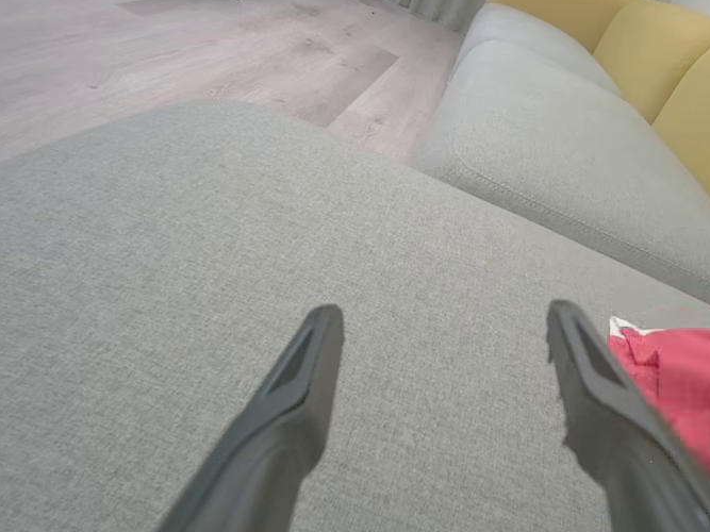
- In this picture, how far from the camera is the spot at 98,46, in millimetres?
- roughly 1341 millimetres
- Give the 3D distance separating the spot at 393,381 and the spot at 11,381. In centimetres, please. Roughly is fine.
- roughly 15 centimetres
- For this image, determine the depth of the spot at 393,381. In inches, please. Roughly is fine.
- roughly 10 inches
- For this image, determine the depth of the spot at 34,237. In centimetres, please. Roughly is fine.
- roughly 27 centimetres
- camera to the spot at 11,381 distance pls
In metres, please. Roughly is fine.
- roughly 0.21 metres
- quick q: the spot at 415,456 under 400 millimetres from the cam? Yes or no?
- yes
